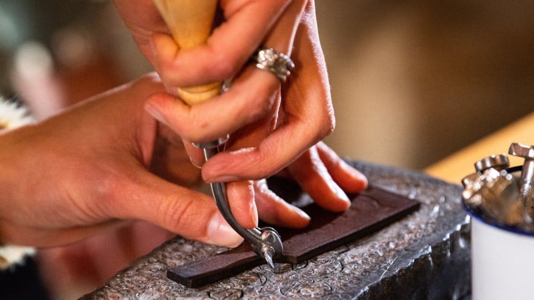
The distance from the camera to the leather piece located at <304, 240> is 43.4cm.
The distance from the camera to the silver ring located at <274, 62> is 36.9cm.
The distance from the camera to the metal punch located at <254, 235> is 41.6cm.
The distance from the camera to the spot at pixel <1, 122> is 55.1cm.
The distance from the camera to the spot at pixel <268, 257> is 41.1cm.
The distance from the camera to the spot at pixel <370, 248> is 43.4cm.
